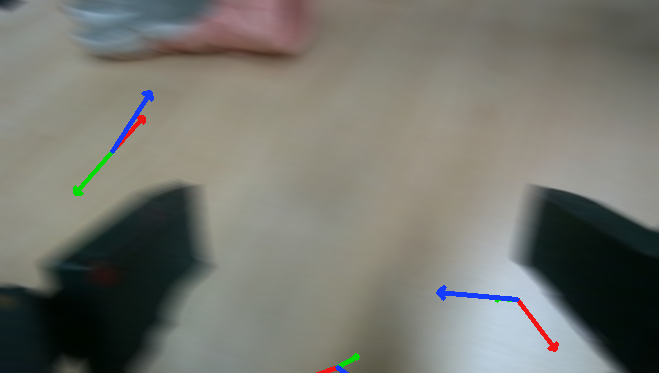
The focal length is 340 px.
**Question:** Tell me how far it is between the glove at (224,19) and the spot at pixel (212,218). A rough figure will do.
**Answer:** 15 centimeters.

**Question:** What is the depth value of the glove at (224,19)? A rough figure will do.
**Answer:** 25 centimeters.

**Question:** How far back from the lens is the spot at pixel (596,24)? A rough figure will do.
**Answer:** 26 centimeters.

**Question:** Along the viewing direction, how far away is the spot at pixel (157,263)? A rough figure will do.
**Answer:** 7 centimeters.

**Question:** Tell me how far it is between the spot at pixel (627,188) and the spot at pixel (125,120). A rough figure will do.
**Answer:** 33 centimeters.

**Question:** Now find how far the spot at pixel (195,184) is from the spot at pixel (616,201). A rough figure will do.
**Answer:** 25 centimeters.

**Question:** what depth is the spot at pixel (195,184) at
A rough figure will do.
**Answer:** 22 centimeters.

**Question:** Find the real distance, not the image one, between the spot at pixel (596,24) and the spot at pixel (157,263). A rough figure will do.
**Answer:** 34 centimeters.

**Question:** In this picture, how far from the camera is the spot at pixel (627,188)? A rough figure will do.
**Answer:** 19 centimeters.

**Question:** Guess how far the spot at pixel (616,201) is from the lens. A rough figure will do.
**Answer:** 19 centimeters.

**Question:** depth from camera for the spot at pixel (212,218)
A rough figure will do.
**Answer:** 20 centimeters.

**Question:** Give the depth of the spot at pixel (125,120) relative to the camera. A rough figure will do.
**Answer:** 25 centimeters.

